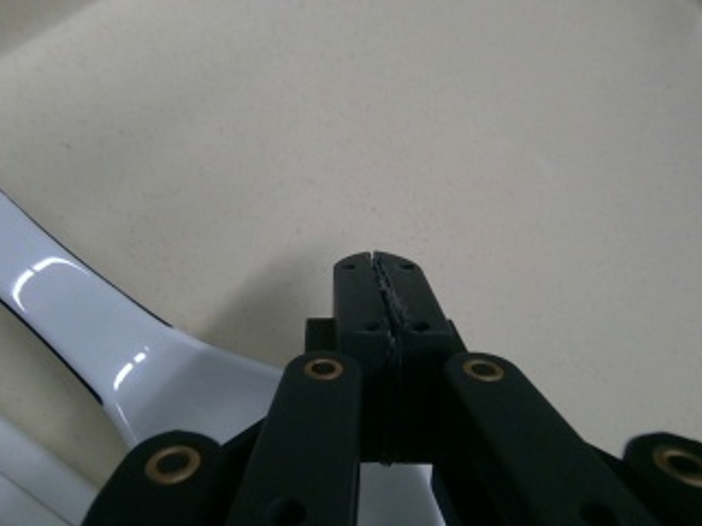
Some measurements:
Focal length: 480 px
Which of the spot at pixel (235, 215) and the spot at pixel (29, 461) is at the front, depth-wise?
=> That's the spot at pixel (29, 461).
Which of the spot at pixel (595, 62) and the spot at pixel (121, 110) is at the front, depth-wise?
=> That's the spot at pixel (121, 110).
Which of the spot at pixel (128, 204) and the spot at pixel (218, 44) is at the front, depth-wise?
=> That's the spot at pixel (128, 204).
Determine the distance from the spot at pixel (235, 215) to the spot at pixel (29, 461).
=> Best guess: 68 mm.
